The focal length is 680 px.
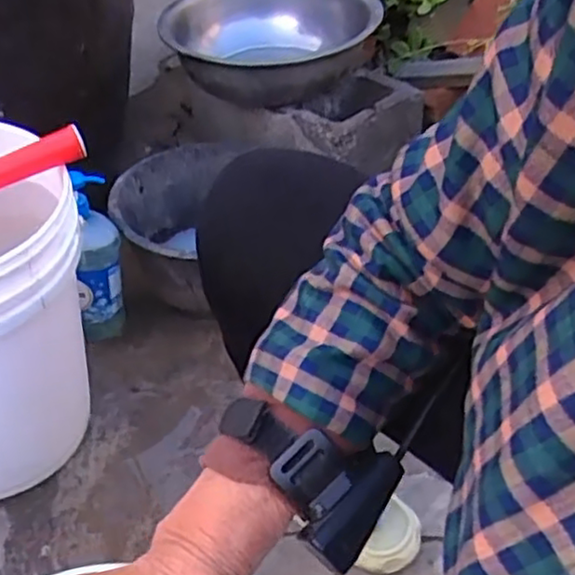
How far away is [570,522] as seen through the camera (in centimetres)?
25.4

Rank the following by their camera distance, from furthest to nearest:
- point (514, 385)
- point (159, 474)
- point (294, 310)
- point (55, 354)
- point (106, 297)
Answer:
point (106, 297) → point (159, 474) → point (55, 354) → point (294, 310) → point (514, 385)

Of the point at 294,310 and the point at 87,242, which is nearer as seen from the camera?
the point at 294,310

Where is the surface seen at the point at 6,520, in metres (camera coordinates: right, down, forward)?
(-0.338, 0.281, 0.791)

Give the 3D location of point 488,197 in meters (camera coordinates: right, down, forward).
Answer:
(0.087, -0.039, 0.312)

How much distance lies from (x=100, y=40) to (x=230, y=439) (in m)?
0.80

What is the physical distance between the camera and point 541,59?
0.27 meters

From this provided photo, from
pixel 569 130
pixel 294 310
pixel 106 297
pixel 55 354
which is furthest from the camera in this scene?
pixel 106 297

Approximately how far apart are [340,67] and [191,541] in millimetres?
841

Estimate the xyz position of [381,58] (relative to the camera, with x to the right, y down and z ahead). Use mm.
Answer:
(171, -428, 1303)

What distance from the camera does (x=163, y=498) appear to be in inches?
32.17

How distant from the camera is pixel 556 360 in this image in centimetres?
24.8

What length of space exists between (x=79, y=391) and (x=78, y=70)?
18.72 inches

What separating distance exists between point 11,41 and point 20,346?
459 millimetres

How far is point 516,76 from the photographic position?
11.32 inches

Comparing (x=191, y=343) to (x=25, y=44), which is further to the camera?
(x=191, y=343)

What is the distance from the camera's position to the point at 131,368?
0.98m

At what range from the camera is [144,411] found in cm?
92.8

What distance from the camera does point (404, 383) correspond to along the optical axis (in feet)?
1.29

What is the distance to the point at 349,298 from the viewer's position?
1.235 feet

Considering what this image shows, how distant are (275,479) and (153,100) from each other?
1.37 metres

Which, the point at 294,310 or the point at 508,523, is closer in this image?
the point at 508,523

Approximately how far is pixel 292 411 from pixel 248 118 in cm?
85.2
